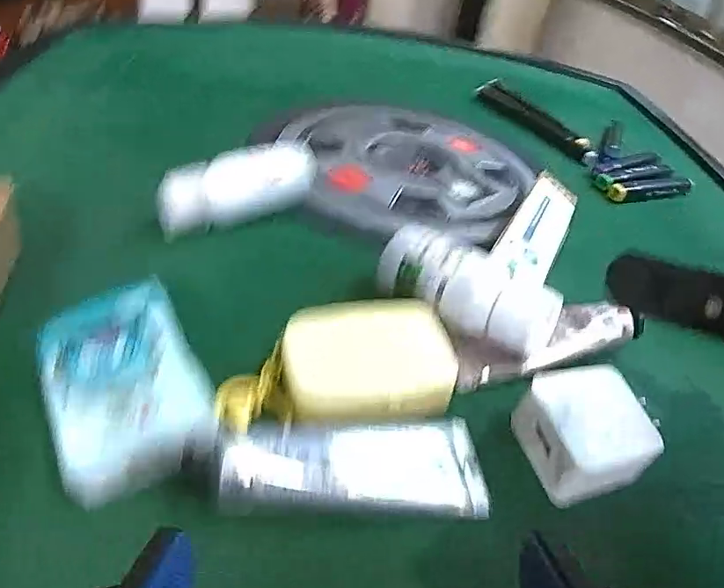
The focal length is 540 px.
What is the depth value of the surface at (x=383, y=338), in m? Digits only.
0.211
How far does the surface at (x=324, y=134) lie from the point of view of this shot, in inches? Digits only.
15.6
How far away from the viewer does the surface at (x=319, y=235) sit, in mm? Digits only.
294
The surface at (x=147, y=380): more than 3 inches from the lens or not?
yes
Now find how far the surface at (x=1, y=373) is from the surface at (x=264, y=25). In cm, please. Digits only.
61.1
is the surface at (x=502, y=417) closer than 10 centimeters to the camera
no
